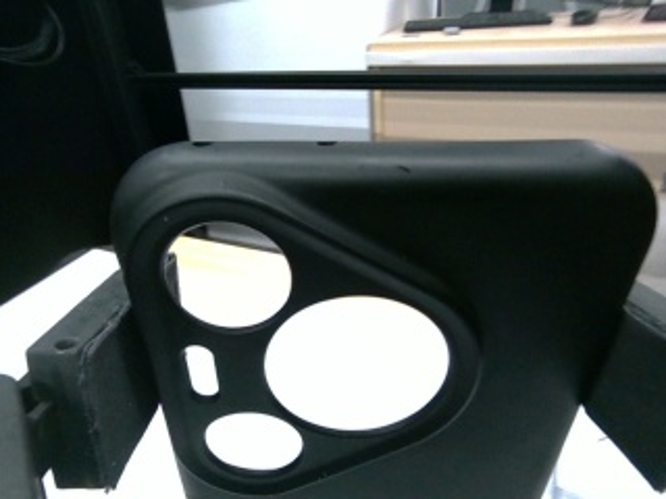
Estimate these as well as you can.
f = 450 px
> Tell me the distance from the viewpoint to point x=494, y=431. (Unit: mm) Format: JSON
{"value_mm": 83}
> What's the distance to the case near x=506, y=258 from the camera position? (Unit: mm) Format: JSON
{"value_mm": 70}
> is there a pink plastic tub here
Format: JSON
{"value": false}
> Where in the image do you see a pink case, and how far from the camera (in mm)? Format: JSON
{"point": null, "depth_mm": null}
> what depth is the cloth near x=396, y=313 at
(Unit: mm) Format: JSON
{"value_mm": null}
